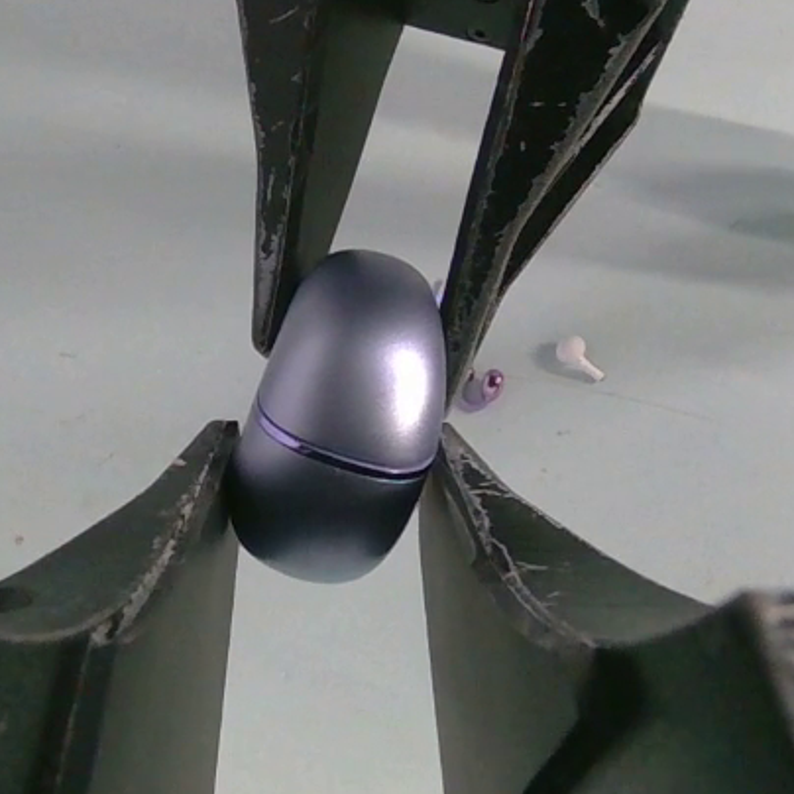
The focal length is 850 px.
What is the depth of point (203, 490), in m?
0.110
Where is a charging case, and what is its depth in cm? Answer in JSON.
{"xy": [340, 415], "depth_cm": 11.6}
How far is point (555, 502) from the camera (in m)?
0.457
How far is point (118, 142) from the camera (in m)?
0.547
